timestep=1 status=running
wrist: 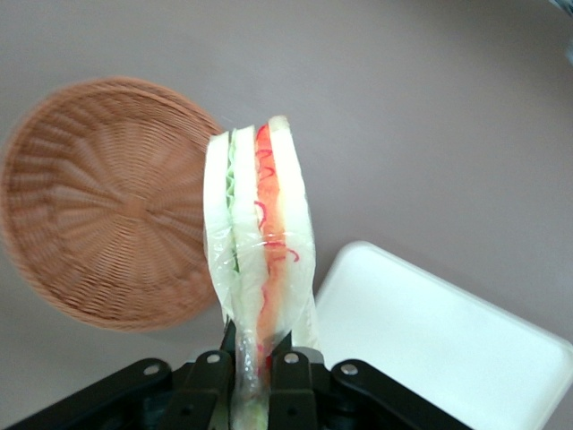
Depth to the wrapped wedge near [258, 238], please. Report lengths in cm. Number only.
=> 15.3
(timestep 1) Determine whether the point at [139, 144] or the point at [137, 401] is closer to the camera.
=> point at [137, 401]
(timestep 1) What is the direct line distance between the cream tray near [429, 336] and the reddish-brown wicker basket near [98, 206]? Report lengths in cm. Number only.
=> 47.2
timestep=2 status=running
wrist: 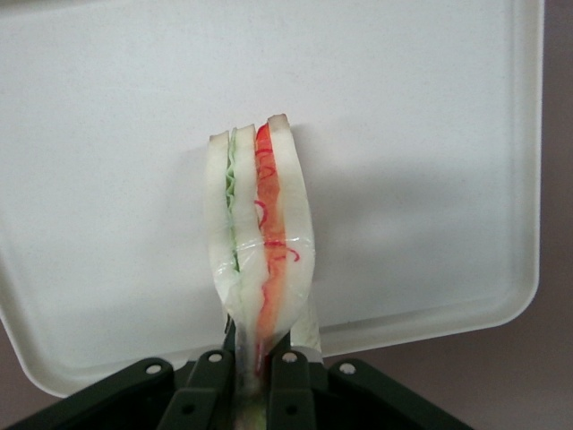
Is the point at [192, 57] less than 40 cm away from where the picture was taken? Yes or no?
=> Yes.
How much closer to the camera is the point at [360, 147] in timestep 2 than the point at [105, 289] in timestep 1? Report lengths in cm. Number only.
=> 21.4
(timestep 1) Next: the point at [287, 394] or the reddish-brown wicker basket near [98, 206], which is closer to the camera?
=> point at [287, 394]
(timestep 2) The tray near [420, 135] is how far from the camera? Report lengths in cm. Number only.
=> 22.9
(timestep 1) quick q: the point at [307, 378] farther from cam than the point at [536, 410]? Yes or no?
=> No.
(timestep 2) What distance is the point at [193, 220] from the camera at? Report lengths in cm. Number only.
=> 23.8
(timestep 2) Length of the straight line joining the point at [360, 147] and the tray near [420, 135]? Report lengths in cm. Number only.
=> 4.0
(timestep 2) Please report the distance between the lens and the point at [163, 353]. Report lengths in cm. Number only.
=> 26.2
